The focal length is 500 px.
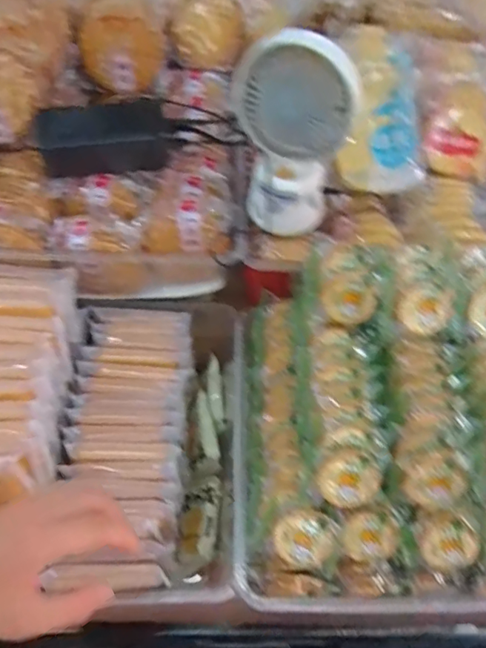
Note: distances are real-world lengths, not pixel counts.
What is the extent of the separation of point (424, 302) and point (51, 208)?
1.280 feet

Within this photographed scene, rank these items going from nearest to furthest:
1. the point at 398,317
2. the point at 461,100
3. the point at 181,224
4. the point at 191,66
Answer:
the point at 398,317 < the point at 181,224 < the point at 461,100 < the point at 191,66

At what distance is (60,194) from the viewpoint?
53.0 cm

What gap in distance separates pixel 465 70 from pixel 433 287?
12.05 inches

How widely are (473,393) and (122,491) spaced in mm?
331

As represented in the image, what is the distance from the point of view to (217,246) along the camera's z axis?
50.7cm

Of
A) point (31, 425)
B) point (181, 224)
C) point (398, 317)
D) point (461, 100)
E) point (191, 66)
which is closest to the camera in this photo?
point (31, 425)

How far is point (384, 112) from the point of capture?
21.18 inches

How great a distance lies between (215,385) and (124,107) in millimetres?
319

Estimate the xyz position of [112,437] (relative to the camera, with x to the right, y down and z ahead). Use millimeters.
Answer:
(-126, 110, 480)

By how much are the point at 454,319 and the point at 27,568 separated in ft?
1.282

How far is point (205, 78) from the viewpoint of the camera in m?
0.608

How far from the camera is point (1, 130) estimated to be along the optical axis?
530 mm

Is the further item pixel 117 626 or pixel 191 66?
pixel 191 66

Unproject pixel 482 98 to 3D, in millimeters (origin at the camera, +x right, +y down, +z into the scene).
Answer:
(271, -255, 562)

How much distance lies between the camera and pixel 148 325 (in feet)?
1.817

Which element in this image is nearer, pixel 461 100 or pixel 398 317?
pixel 398 317

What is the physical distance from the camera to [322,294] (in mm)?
460

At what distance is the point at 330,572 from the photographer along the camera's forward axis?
42.7 cm

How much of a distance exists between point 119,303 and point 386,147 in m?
0.342

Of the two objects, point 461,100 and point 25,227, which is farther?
point 461,100

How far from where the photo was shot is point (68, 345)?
509 millimetres

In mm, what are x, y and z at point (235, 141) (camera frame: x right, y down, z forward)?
(-9, -207, 562)
